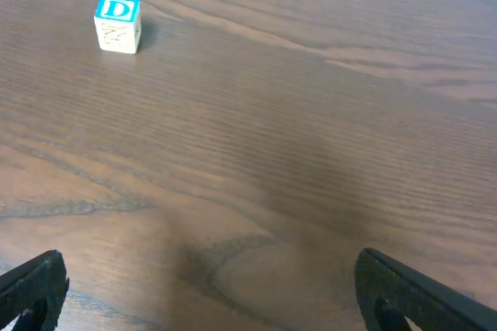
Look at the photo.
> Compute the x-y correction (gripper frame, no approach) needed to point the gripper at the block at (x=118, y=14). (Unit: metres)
left: 0.067 metres, up: 0.081 metres
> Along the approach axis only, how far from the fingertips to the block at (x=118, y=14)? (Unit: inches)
7.0 inches
